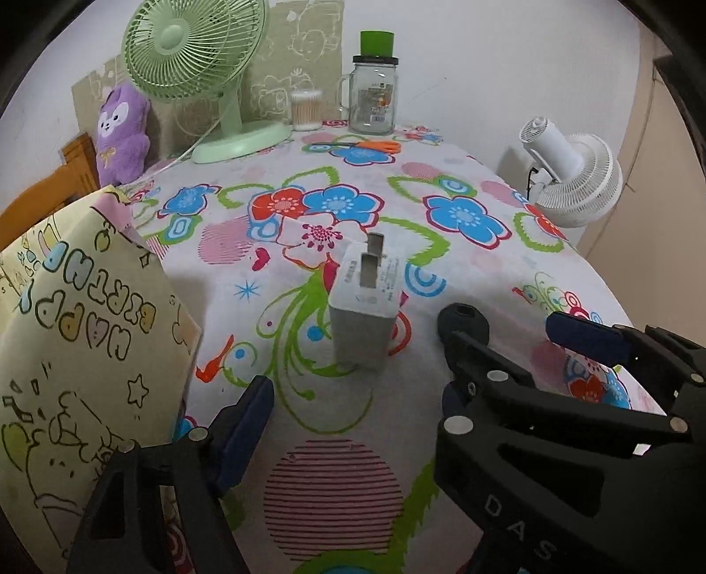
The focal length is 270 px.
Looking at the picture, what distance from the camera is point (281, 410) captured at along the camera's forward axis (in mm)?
116

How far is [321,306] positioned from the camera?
0.154m

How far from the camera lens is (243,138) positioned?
324mm

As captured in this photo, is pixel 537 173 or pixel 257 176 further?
pixel 537 173

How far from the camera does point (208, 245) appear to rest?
18.9 centimetres

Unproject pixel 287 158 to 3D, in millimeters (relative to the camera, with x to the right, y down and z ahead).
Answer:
(-87, -193, 303)

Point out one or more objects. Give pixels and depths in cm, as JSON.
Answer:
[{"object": "charger", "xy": [364, 318], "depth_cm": 9.9}]

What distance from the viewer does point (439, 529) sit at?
8.1 centimetres

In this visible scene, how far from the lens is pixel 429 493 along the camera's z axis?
92mm

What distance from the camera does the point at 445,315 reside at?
0.146 meters

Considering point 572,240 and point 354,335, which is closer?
point 354,335

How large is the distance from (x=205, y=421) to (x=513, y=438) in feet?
0.412

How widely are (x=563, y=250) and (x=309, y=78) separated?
0.515m

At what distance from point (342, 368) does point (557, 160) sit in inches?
25.89

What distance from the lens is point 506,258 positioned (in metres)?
0.187

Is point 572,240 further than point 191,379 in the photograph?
Yes

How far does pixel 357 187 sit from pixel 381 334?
189mm

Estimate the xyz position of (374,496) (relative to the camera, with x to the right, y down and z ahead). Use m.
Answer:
(0.008, 0.077, 0.092)
